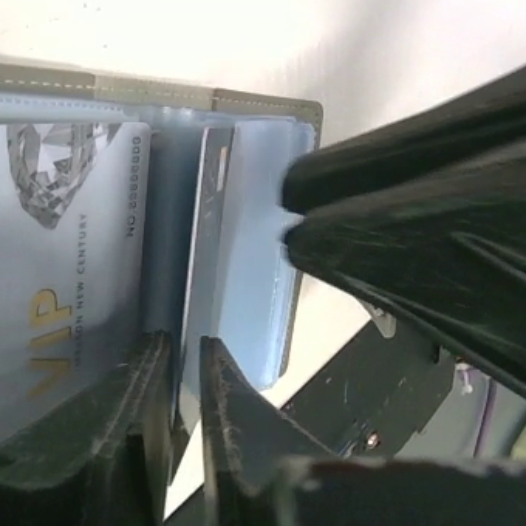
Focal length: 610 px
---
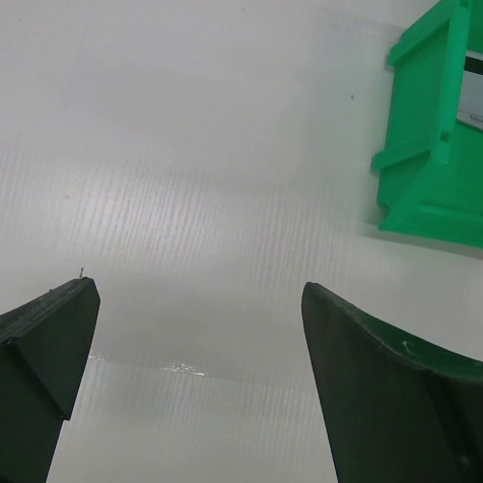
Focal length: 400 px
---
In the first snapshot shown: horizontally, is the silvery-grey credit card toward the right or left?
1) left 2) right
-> 1
